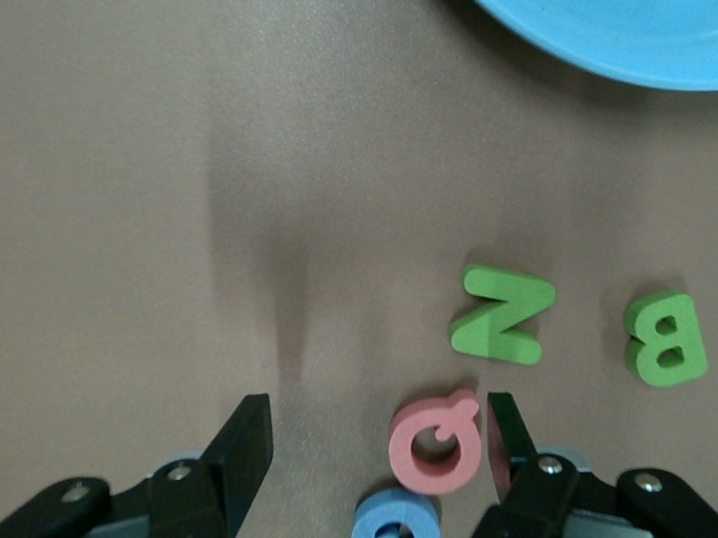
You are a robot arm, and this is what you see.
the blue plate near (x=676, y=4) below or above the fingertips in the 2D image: Above.
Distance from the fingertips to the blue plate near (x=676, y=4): 6.5in.
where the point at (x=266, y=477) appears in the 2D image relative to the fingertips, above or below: Below.
